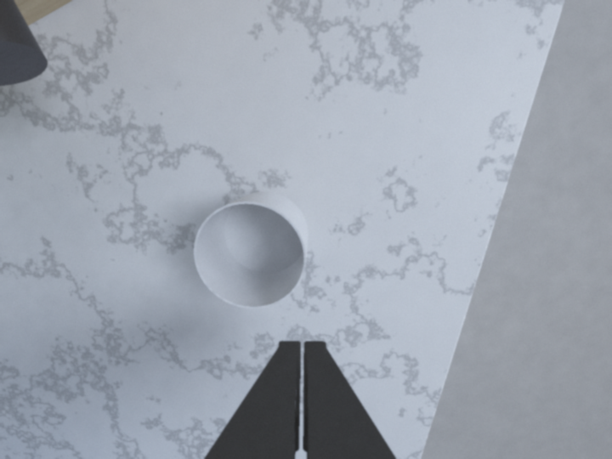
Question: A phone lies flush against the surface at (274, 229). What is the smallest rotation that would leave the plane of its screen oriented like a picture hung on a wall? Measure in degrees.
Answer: 90

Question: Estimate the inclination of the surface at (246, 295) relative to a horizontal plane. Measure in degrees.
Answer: 89

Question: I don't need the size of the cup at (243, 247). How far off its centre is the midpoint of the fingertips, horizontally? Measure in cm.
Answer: 4.2

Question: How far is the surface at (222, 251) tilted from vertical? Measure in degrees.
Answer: 1

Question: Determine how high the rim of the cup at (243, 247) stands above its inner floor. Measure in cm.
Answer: 4.0

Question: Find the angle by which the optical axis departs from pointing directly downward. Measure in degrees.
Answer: 15

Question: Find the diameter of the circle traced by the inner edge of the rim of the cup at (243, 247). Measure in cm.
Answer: 5.2

